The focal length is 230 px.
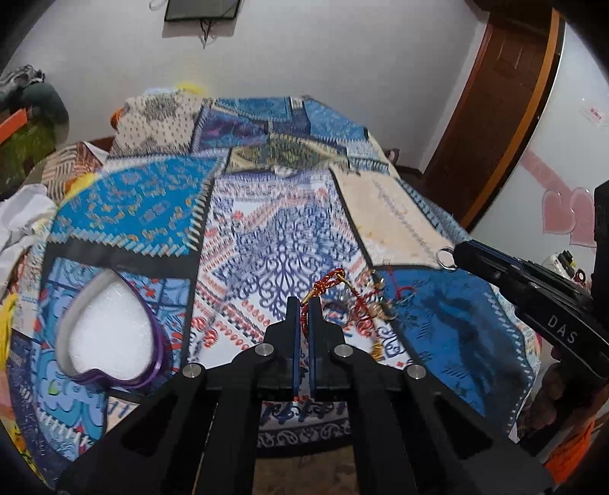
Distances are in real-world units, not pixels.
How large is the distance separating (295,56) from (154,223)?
1.368m

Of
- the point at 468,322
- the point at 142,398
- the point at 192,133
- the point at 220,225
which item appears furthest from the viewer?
the point at 192,133

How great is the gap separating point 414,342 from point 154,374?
0.175 metres

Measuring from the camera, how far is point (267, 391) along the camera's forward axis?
0.064 meters

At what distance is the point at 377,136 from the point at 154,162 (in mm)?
1754

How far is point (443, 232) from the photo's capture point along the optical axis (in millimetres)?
322

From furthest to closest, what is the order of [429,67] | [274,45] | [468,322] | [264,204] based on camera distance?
1. [429,67]
2. [274,45]
3. [264,204]
4. [468,322]

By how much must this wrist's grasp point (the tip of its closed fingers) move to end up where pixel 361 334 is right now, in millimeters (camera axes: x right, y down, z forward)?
(38, 25, 18)

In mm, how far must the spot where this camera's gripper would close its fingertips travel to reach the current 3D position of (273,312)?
32

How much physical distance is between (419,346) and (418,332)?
1.4 cm

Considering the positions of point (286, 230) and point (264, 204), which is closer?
point (286, 230)

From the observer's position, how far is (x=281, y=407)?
0.101 metres

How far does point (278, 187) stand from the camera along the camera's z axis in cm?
30.1

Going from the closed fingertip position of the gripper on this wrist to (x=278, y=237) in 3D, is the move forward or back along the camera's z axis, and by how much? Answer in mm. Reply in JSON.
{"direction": "forward", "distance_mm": 76}

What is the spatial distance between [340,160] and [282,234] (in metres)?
0.268

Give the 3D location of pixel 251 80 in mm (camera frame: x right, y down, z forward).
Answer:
(-317, -964, 1098)

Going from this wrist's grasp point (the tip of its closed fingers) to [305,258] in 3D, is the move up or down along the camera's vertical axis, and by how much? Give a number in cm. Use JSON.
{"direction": "up", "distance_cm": 2.4}

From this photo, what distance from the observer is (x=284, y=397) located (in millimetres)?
65

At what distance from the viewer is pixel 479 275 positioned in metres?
0.118

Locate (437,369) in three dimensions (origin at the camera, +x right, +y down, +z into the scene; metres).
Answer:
(0.085, 0.080, 0.117)

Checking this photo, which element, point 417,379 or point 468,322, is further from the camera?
point 468,322

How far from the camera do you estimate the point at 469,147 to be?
139.1 cm

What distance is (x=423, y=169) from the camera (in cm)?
202.3

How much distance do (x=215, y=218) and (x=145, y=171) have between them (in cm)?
16.5

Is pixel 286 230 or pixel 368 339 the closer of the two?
pixel 368 339

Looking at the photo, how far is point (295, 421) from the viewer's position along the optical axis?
0.094 m

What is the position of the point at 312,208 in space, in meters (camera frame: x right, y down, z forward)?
(0.007, -0.037, 0.235)
